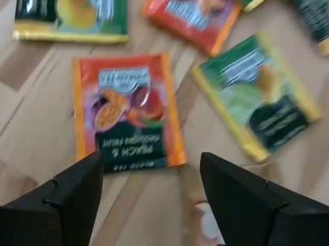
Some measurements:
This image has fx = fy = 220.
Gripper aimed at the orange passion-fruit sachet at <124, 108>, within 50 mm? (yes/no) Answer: yes
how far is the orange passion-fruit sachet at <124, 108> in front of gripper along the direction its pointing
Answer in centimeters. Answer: ~4.0 cm
